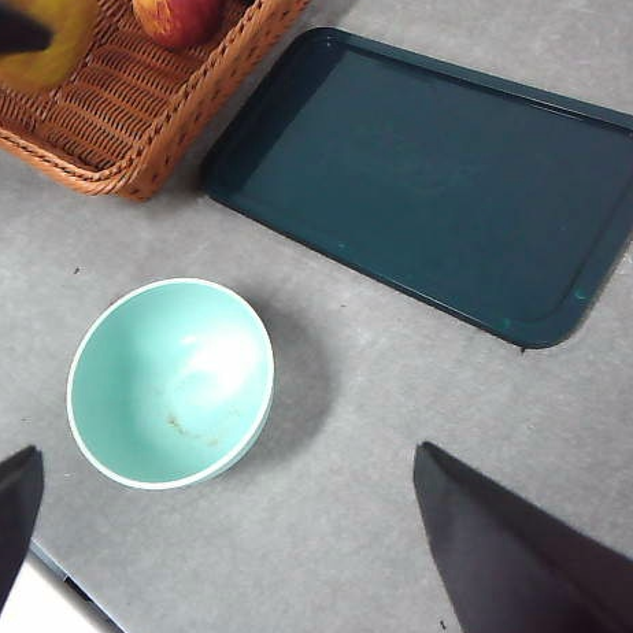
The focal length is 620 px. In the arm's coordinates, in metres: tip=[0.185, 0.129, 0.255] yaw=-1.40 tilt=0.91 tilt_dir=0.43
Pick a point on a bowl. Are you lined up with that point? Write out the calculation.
Bowl: at (169, 384)
Spot straight below the gripper: (367, 580)
Error right in the image ≈ -0.112 m
Error up in the image ≈ 0.117 m
Image right, in the arm's axes = (cos(yaw), sin(yaw)) = (cos(-1.40), sin(-1.40)) = (0.170, -0.985)
Image up, in the arm's axes = (-sin(yaw), cos(yaw)) = (0.985, 0.170)
Move = error right × image right + error up × image up = -0.112 × (0.170, -0.985) + 0.117 × (0.985, 0.170) = (0.096, 0.130) m
Goal = tip + move = (0.185, 0.129) + (0.096, 0.130) = (0.281, 0.259) m
Distance to move = √(0.096² + 0.130²) = 0.162 m
Lined up (within 0.02 m)? 0.162 ≥ 0.02, so no
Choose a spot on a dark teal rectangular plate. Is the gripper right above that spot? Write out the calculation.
Dark teal rectangular plate: at (439, 181)
Spot straight below the gripper: (367, 580)
Error right in the image ≈ 0.070 m
Error up in the image ≈ 0.233 m
Image right, in the arm's axes = (cos(yaw), sin(yaw)) = (cos(-1.40), sin(-1.40)) = (0.170, -0.985)
Image up, in the arm's axes = (-sin(yaw), cos(yaw)) = (0.985, 0.170)
Move = error right × image right + error up × image up = 0.070 × (0.170, -0.985) + 0.233 × (0.985, 0.170) = (0.241, -0.029) m
Goal = tip + move = (0.185, 0.129) + (0.241, -0.029) = (0.426, 0.100) m
Distance to move = √(0.241² + (-0.029)²) = 0.243 m
Lined up (within 0.02 m)? 0.243 ≥ 0.02, so no
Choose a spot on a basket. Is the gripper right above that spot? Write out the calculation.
Basket: at (122, 99)
Spot straight below the gripper: (367, 580)
Error right in the image ≈ -0.154 m
Error up in the image ≈ 0.355 m
Image right, in the arm's axes = (cos(yaw), sin(yaw)) = (cos(-1.40), sin(-1.40)) = (0.170, -0.985)
Image up, in the arm's axes = (-sin(yaw), cos(yaw)) = (0.985, 0.170)
Move = error right × image right + error up × image up = -0.154 × (0.170, -0.985) + 0.355 × (0.985, 0.170) = (0.323, 0.212) m
Goal = tip + move = (0.185, 0.129) + (0.323, 0.212) = (0.508, 0.341) m
Distance to move = √(0.323² + 0.212²) = 0.386 m
Lined up (within 0.02 m)? 0.386 ≥ 0.02, so no
